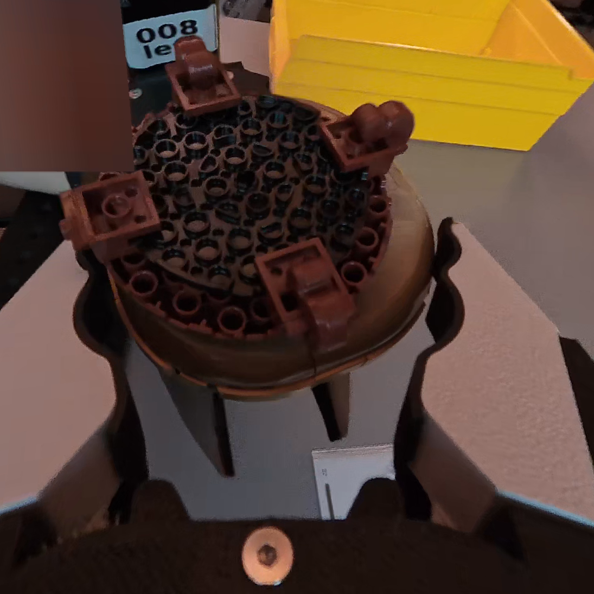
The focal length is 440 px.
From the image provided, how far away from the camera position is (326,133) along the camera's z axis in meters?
0.11

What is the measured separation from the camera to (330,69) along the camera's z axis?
36.9 cm

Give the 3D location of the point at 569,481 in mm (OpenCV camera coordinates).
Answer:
(38, 25, 67)

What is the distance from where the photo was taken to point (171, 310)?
4.06 inches

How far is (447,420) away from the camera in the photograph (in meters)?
0.07

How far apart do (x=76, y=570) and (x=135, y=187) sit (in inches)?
3.02

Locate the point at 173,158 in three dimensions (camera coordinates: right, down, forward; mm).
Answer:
(-34, -38, 114)

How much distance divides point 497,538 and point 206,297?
70 mm

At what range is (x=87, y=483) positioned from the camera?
2.65 inches

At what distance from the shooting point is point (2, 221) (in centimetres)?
41.1

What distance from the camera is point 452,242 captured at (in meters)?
0.12

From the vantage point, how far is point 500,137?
451mm

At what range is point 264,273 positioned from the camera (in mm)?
97

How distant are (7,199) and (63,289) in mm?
416

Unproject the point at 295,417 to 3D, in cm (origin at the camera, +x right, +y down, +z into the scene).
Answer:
(-0.2, 7.1, 27.5)
